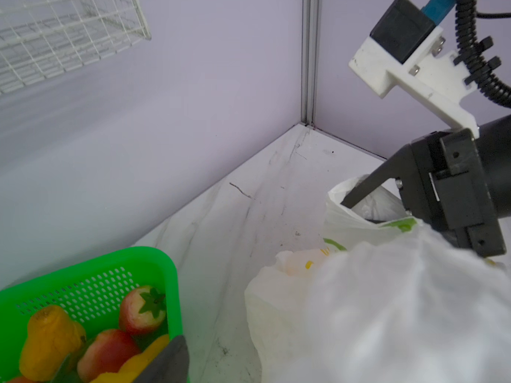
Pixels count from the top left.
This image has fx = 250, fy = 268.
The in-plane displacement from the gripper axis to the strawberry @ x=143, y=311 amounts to 175 millimetres left and 167 millimetres down.
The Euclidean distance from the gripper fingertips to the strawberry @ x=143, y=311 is 298 millimetres.
